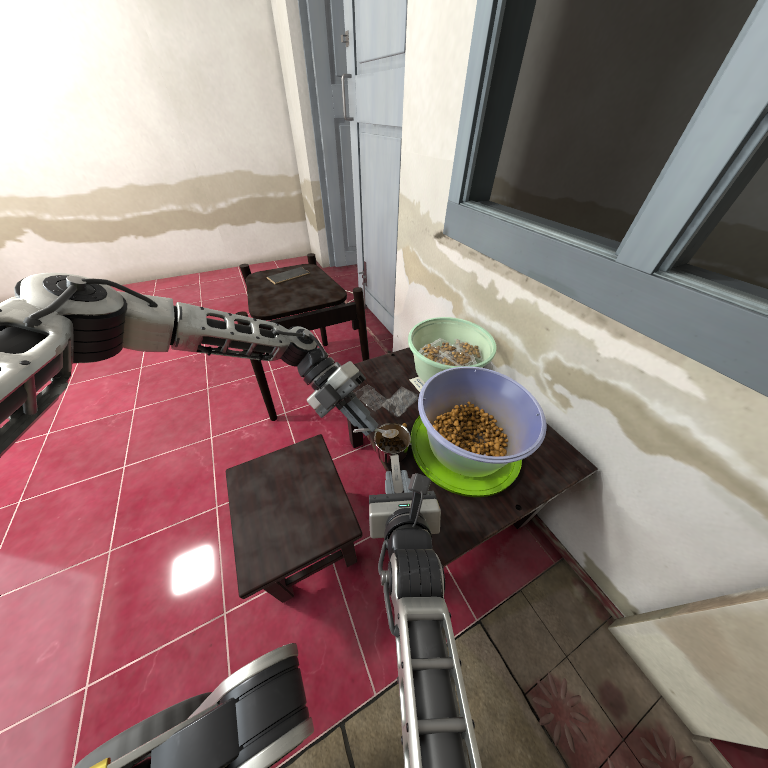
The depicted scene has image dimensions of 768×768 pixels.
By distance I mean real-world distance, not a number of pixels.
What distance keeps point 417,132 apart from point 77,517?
1.571 m

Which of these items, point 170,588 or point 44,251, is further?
point 44,251

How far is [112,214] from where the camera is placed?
5.820 feet

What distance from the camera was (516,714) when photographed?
23.83 inches

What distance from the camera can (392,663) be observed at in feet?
2.160

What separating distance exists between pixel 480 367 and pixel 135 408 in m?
1.400

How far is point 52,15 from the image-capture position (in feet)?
4.235

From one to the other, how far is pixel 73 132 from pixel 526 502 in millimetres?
2700

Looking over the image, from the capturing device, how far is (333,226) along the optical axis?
6.763 ft

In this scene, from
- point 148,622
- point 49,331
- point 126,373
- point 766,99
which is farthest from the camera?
point 126,373

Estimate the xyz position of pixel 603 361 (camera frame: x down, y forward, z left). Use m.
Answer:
(-0.045, 0.558, -0.435)

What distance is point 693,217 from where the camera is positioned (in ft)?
1.308

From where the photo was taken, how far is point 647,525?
57.8cm

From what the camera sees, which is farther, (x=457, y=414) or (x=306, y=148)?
(x=306, y=148)

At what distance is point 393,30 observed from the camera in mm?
883

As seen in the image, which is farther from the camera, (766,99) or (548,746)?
(548,746)

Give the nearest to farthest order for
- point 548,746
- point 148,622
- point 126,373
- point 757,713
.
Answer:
1. point 757,713
2. point 548,746
3. point 148,622
4. point 126,373

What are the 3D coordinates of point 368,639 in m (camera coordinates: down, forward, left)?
(0.624, 0.688, 0.038)

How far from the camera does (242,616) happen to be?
71.6 cm

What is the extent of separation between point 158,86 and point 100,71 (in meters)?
0.239

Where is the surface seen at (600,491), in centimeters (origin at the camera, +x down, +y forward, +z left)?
(24.9, 65.1, -50.1)

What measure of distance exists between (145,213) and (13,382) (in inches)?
91.68

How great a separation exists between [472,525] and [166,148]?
253.4 cm
